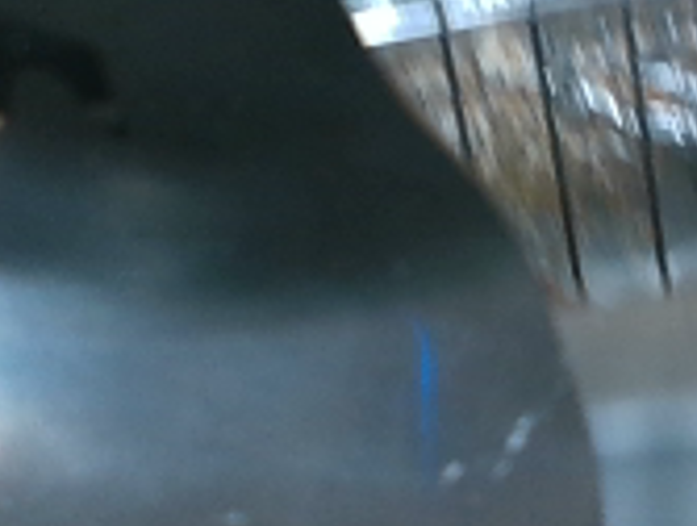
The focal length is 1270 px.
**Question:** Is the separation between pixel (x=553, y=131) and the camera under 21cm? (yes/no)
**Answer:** No

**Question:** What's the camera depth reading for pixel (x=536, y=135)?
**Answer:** 32.1cm

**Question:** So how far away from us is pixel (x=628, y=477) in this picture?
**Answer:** 15.3cm

